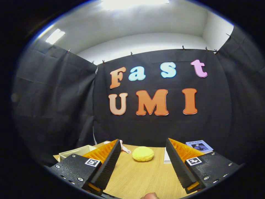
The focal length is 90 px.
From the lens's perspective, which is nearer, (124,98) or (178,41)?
(124,98)

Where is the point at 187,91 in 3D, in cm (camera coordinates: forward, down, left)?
(84.2, -10.7, -58.6)

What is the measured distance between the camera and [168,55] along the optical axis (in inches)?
40.49

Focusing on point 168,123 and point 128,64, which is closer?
point 168,123

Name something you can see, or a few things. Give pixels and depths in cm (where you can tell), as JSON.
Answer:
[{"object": "black cloth wall", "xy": [47, 110]}, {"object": "white strap", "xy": [124, 147], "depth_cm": 72.8}, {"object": "desk", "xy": [141, 177]}, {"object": "pale box", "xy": [74, 151]}, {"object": "yellow sponge", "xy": [143, 153], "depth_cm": 51.0}, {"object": "white sheet", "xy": [166, 159], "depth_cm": 46.3}]

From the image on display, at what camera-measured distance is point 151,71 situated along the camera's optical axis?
108.4 centimetres

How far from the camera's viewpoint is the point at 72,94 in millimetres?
1038

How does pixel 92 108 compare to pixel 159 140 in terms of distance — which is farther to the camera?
pixel 92 108

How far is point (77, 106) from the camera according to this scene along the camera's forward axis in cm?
107.5

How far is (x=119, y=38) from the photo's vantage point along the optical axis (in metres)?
2.267

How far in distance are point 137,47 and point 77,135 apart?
237.3 cm

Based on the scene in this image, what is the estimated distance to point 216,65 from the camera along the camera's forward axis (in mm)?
700

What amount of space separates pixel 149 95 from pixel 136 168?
844 mm

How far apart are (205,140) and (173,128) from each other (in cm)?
40.6

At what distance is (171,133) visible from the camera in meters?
0.817

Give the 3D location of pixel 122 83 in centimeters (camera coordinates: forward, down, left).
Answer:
(123.0, -24.6, 13.4)

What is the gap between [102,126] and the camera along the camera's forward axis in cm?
121.3

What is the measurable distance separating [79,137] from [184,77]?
1.594 meters
